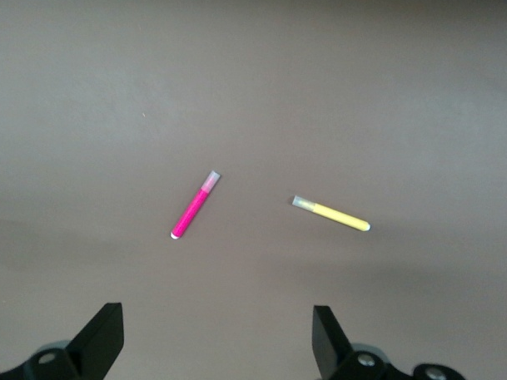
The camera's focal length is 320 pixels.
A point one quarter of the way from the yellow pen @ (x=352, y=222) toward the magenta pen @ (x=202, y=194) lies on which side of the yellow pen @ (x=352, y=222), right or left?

left

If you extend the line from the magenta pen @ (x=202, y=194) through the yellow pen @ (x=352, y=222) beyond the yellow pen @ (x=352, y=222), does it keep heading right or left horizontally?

right

